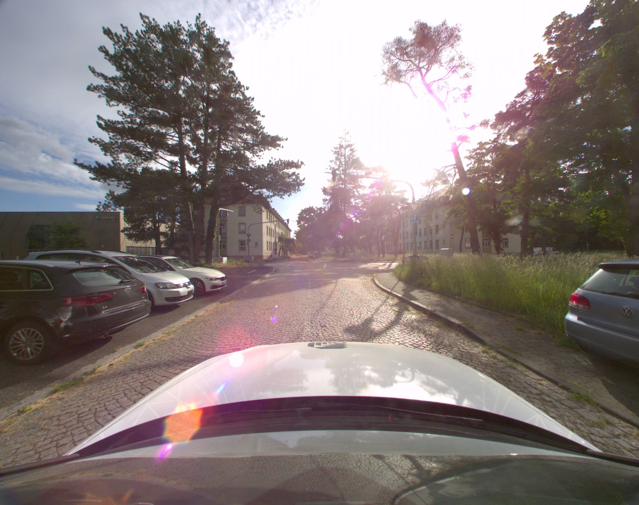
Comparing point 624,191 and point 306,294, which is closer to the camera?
point 306,294

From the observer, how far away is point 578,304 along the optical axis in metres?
3.24

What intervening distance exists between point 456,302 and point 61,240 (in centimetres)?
5026

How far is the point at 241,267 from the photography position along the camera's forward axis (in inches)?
866

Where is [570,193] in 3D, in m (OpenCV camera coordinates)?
(16.53, -3.81, 16.04)

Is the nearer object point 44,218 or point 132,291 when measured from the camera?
point 132,291

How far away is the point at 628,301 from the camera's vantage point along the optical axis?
8.83 feet

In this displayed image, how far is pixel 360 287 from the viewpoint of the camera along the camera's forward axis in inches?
417

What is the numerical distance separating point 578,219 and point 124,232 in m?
59.5

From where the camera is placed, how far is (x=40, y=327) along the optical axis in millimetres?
3420

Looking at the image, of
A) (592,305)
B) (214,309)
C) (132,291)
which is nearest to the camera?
(592,305)

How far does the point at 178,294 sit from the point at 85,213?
6066 centimetres

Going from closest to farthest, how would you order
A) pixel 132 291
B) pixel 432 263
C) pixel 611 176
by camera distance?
pixel 132 291 → pixel 432 263 → pixel 611 176

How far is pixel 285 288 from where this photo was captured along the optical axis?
10.4 m

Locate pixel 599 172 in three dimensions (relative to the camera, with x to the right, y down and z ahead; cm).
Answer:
(1758, -495, 1525)

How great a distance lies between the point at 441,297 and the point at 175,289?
25.5 ft

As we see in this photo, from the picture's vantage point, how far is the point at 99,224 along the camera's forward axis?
48166 millimetres

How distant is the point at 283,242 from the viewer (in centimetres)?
6832

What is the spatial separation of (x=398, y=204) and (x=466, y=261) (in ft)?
98.0

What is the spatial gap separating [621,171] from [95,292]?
24.8 m

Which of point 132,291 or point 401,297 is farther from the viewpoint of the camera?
point 401,297

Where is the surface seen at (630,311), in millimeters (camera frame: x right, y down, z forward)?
(3395, 655, 2648)

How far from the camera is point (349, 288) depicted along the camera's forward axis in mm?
10152
